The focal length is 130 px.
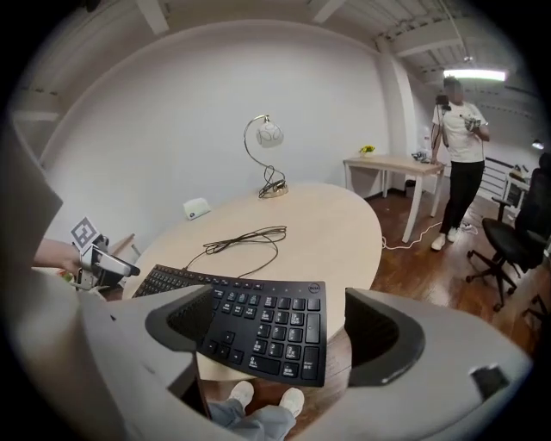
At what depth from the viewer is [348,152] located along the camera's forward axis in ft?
4.89

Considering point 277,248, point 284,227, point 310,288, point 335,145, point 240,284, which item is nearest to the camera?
point 310,288

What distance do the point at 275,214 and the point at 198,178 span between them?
1079mm

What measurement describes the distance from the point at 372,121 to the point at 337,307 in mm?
2430

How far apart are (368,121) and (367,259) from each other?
2.23 metres

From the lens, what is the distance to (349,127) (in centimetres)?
134.5

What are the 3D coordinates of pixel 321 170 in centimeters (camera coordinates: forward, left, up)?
(149.1, -55.8, 62.8)

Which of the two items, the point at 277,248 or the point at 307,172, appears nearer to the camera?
the point at 277,248

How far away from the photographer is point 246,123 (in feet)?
3.44

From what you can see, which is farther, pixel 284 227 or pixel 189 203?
pixel 189 203

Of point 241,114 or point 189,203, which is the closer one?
point 189,203

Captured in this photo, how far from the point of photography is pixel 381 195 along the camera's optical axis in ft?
6.62

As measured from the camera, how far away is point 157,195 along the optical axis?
1.05 meters

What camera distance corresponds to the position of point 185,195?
45.47 inches

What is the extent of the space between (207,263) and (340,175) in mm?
1822

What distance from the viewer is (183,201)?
46.18 inches

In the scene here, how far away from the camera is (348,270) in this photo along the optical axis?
20.0cm

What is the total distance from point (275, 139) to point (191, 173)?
98.6 cm

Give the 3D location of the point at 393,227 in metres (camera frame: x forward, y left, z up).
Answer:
(1.265, -1.435, -0.072)

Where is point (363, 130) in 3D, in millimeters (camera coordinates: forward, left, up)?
(1406, -1237, 1295)

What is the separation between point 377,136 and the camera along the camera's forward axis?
1.50m

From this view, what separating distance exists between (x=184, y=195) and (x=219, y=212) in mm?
830

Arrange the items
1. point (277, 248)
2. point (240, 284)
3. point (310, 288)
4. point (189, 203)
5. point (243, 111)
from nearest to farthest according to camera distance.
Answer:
point (310, 288)
point (240, 284)
point (277, 248)
point (189, 203)
point (243, 111)
